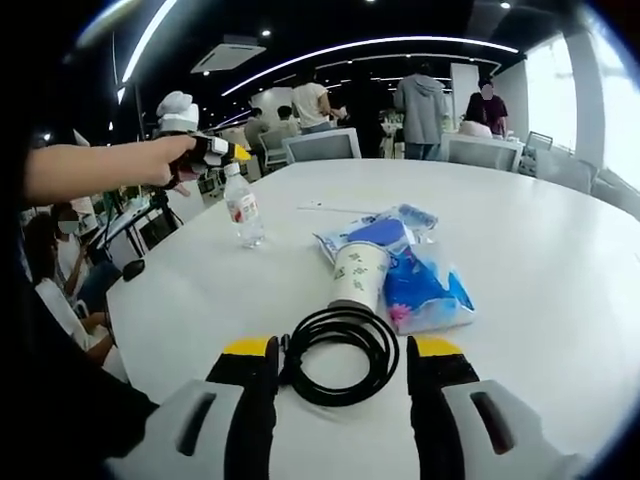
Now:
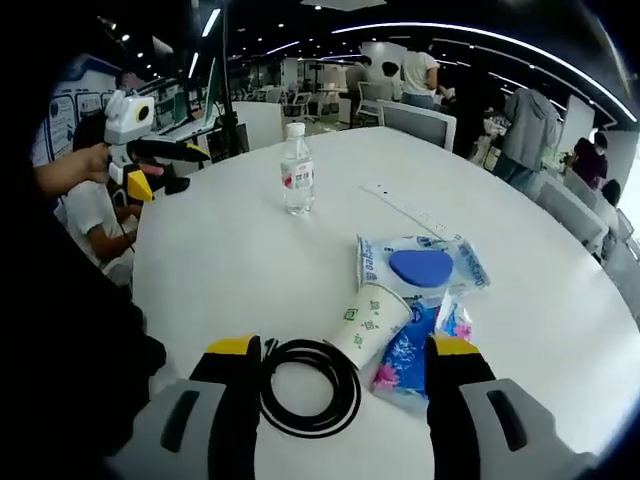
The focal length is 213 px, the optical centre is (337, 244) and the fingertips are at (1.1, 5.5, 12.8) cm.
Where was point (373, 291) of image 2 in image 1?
[347, 250]
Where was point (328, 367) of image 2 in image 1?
[350, 333]
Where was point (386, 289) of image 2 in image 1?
[357, 243]
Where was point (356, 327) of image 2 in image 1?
[350, 277]
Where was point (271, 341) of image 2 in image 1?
[284, 337]
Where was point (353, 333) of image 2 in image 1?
[350, 282]
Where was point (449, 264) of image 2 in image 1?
[398, 223]
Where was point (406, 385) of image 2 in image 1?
[422, 302]
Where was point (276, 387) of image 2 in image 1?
[308, 371]
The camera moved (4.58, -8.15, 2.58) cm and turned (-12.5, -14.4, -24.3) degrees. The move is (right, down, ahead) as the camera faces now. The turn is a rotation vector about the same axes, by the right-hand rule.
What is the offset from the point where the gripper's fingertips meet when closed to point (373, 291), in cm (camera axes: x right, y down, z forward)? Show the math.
Match in image 1: (347, 250)
Lens distortion: small
Without the rotation = (347, 250) rotated by (12.5, 14.4, 24.3) degrees = (408, 219)
Disparity in y = 219 - 291 = -72 px
Pixels from centre = 219 - 244 = -25 px
Depth = (focal length * move down - pixels from centre * move ahead) / disparity = (213 * (-8.15) - (-25) * 2.58) / (-72) = (-1735.95 - (-64.5)) / (-72) = -1671.45 / (-72) = 23.2 cm
Right of the camera: about 4.0 cm
Down from the camera: about 5.4 cm
From the fingertips = (right, down, depth) - fingertips = (4.0, 5.4, 23.2) - (1.1, 5.5, 12.8) = (2.9, -0.1, 10.4) cm
Between the fingers? no
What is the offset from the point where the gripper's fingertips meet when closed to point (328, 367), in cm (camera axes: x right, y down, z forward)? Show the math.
Match in image 1: (350, 333)
Lens distortion: too large to triangulate
Depth by eye: about 21.3 cm
Right of the camera: about -1.0 cm
Down from the camera: about 14.1 cm
From the fingertips = (right, down, depth) - fingertips = (-1.0, 14.1, 21.3) - (1.1, 5.5, 12.8) = (-2.1, 8.6, 8.5) cm
Between the fingers? no
